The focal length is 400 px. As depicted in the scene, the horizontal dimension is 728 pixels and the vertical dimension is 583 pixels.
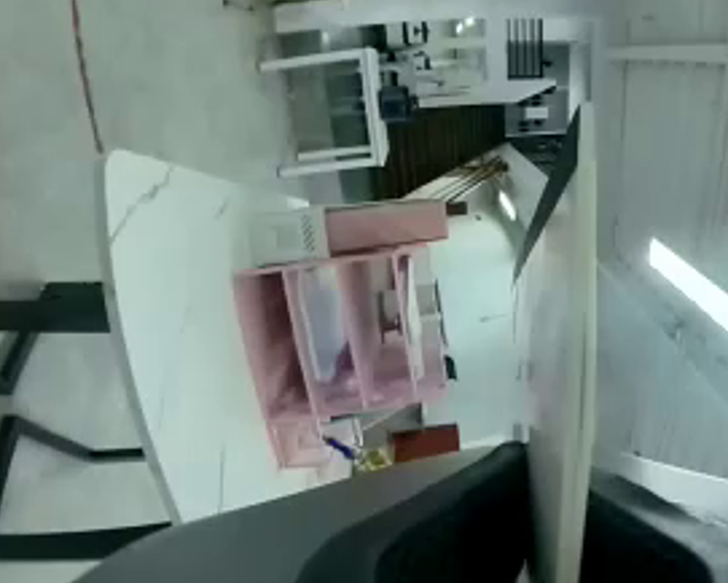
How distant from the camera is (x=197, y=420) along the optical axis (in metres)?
0.486

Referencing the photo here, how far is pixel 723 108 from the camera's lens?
151.9cm

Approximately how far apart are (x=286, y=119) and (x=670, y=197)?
3.024 meters

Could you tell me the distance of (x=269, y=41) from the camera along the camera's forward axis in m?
2.749

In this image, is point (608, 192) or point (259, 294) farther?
point (608, 192)

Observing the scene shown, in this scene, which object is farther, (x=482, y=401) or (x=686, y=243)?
(x=482, y=401)

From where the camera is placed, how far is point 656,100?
2263 millimetres

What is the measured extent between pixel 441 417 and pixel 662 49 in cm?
373.5

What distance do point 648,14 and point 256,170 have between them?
9.982 ft

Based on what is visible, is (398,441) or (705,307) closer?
(705,307)

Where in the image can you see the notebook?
[557,339]

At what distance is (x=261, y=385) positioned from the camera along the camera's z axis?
66.2cm

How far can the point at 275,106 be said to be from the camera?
2.878m

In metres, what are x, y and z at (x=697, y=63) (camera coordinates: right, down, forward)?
(2.010, -1.490, 1.720)

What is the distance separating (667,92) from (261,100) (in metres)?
2.877

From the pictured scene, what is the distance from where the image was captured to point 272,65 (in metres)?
2.628

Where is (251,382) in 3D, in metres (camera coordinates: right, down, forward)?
(-0.168, 0.133, 0.631)

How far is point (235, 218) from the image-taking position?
63.0 centimetres
